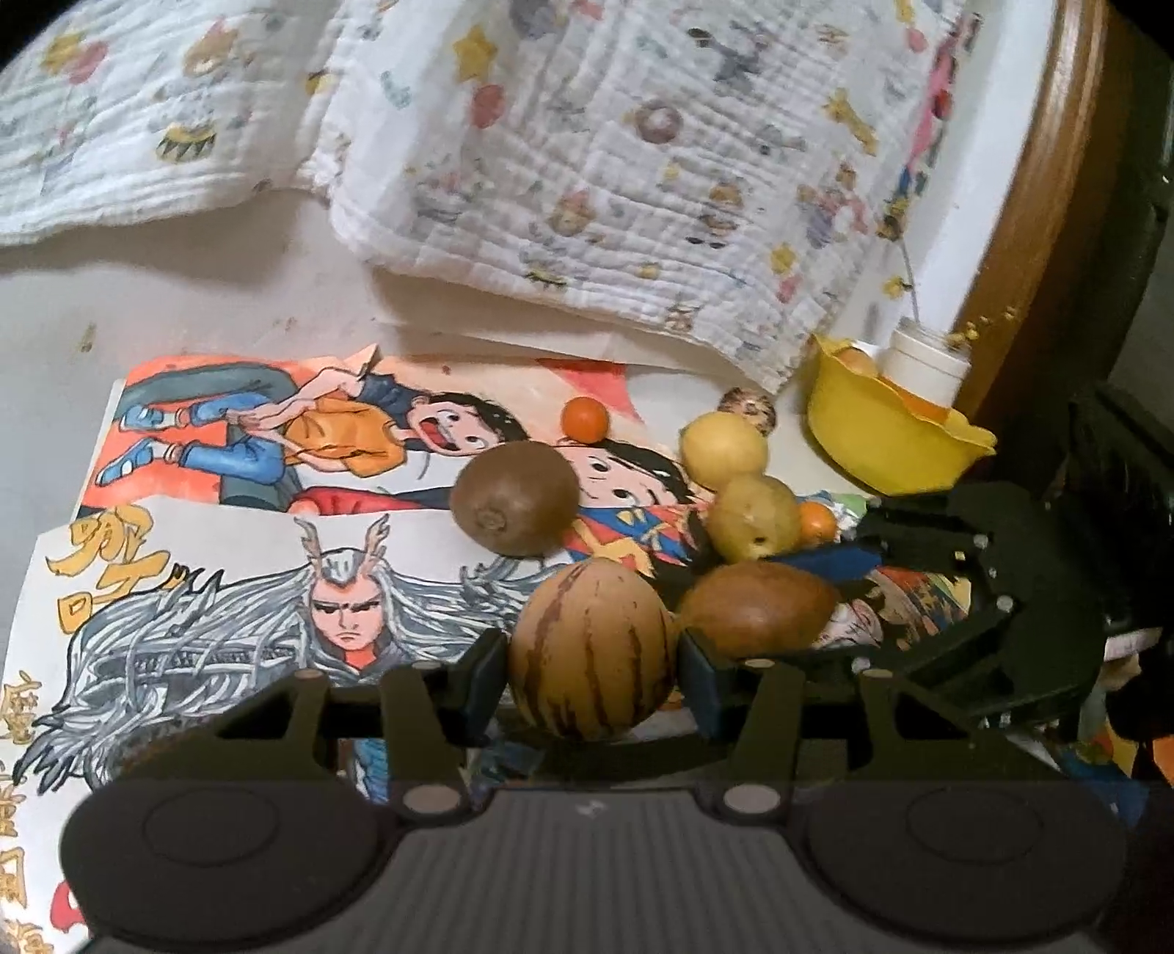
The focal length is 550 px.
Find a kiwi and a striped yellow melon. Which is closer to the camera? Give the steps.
Kiwi: pixel (515, 498), depth ≈ 22.8 cm
Striped yellow melon: pixel (593, 647), depth ≈ 14.2 cm
Depths: 14.2 < 22.8
Answer: striped yellow melon
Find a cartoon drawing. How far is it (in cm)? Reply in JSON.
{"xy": [161, 657], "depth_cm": 13.3}
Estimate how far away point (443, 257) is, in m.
0.265
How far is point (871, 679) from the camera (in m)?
0.098
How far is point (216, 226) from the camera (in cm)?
23.4
